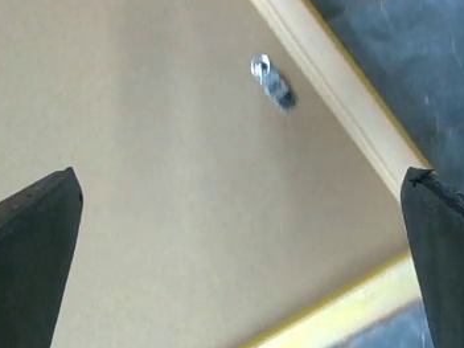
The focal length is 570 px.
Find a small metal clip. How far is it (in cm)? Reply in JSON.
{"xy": [266, 73], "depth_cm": 23.2}
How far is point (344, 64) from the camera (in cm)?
22.0
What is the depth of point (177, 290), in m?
0.256
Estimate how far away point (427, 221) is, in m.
0.129
